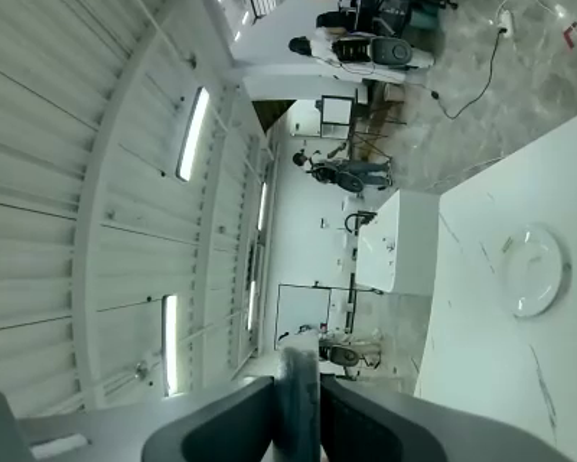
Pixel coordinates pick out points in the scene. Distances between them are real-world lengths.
From point [421, 212] to point [394, 383] it is 2.27 m.
From point [313, 139] to point [270, 285] it is 3.71 m.
From point [195, 120] to point [149, 101] it is 0.57 m.
Ranking point [270, 285] and point [365, 178] by depth, the farther comes out as point [270, 285].
Measured from the camera, point [421, 212] is 1.52 m away.
Seen from the camera, point [195, 120] lies at a depth of 2.49 m.
The distance from the camera to point [149, 101] is 2.10 m.
